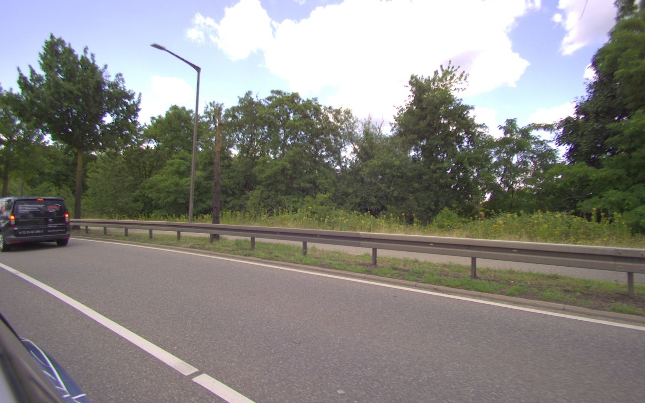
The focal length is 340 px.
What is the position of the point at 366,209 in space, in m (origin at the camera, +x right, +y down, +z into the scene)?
(3.80, 0.71, 26.32)

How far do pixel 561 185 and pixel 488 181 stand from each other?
319 cm

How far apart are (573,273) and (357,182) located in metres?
21.6

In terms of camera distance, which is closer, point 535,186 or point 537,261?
point 537,261

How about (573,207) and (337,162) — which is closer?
(573,207)

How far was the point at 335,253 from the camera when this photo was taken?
9.29 metres

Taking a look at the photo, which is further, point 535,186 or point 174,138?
point 174,138

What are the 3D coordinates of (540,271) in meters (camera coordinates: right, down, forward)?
(4.56, 1.42, 6.88)

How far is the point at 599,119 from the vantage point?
15706mm

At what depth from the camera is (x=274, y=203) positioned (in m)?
25.8

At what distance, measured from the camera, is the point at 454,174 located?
740 inches

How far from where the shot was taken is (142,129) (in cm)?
3808

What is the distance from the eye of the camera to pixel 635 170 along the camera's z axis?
1408cm

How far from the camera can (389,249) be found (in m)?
6.49

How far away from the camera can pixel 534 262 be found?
493 cm

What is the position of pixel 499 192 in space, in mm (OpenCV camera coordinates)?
(10048, -438, 18528)

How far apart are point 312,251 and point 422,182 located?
12183 mm

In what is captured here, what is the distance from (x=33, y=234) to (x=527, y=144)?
2083 cm

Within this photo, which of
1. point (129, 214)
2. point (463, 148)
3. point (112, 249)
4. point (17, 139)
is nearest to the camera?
point (112, 249)

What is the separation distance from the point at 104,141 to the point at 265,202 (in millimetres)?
11120

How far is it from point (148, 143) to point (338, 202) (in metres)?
28.2

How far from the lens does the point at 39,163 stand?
80.9 ft

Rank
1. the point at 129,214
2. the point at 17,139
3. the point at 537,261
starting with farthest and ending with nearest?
the point at 129,214 → the point at 17,139 → the point at 537,261
